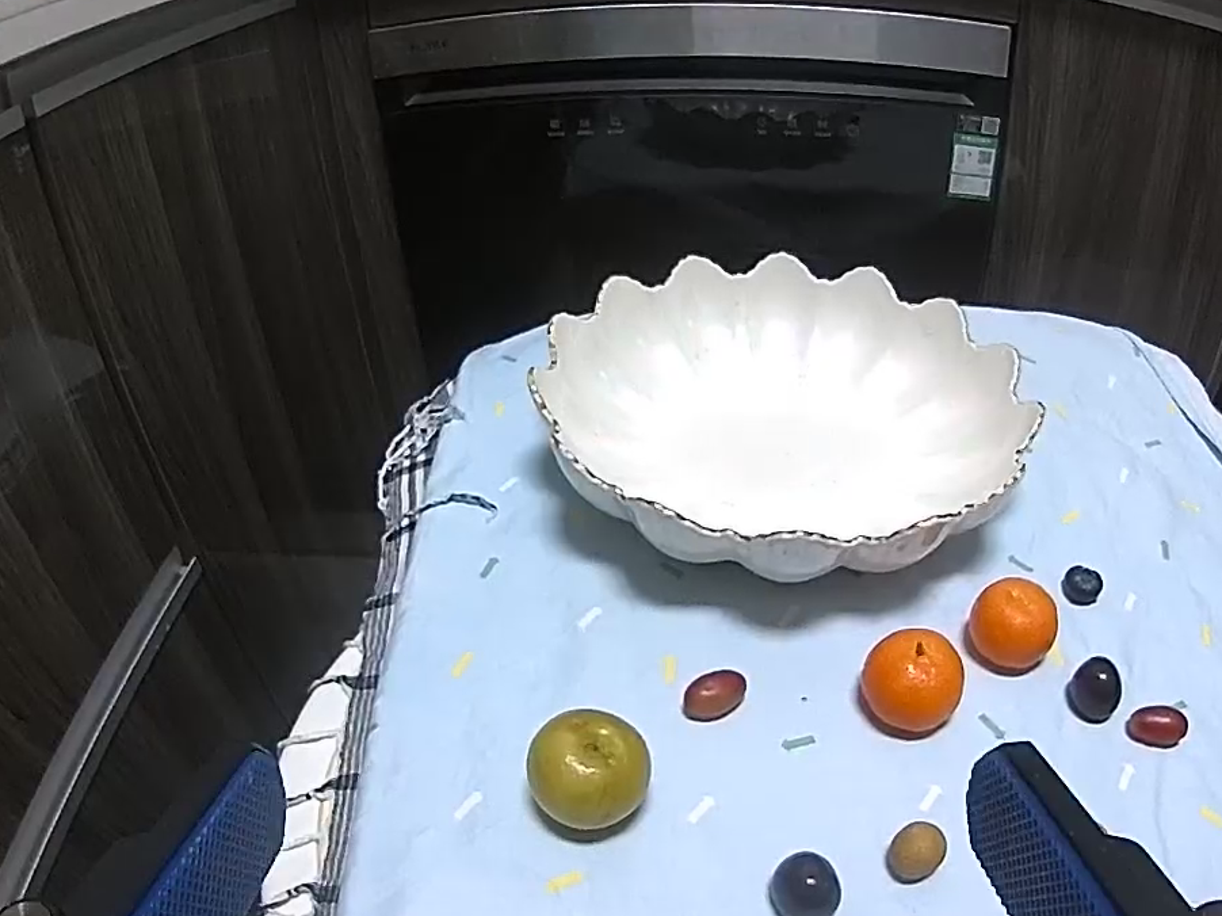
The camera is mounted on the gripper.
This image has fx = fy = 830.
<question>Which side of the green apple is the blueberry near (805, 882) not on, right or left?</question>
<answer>Left.</answer>
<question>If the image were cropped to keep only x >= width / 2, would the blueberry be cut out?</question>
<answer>No.</answer>
